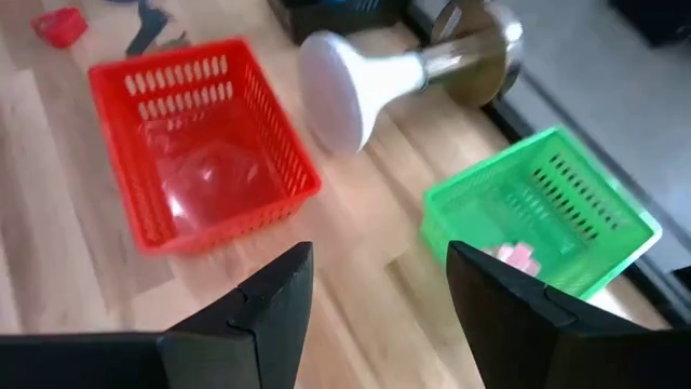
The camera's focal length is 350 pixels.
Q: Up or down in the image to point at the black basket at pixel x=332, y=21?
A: Go up.
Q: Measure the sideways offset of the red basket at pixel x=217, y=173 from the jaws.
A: Roughly 120 millimetres to the left for the red basket at pixel x=217, y=173.
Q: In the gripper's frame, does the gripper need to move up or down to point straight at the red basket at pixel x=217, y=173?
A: For pointing at the red basket at pixel x=217, y=173, the required vertical shift in the tool frame is down.
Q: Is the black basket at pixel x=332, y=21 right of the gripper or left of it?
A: Hmm, left.
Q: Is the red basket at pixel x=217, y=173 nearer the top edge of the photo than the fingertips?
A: Yes.
